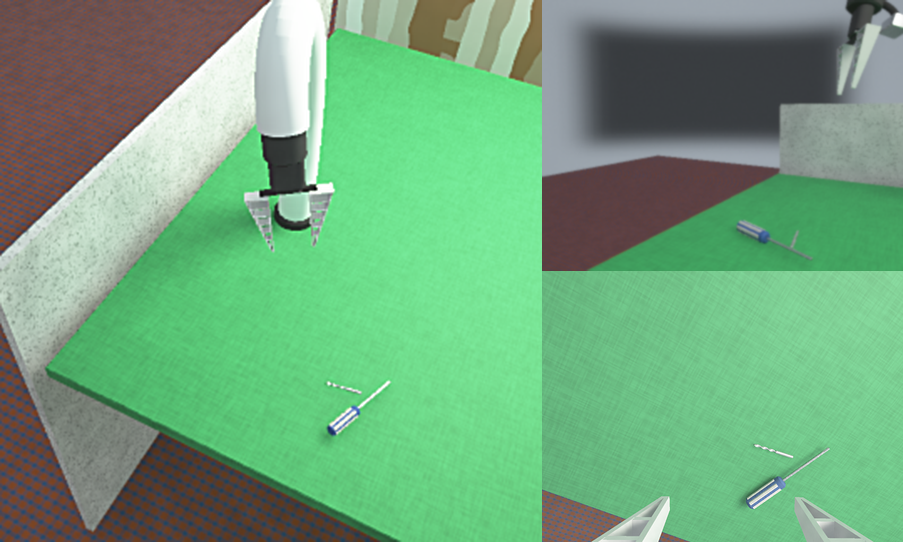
Please report the left/right offset of the screwdriver near 775,486 from the gripper. A rough figure will do. That's 0.07 m right.
Robot, how far are your fingertips from the drill bit near 775,451? A rough figure will do. Close to 0.28 m.
After going 0.13 m forward, am I still short of the screwdriver near 775,486? Answer yes or no. yes
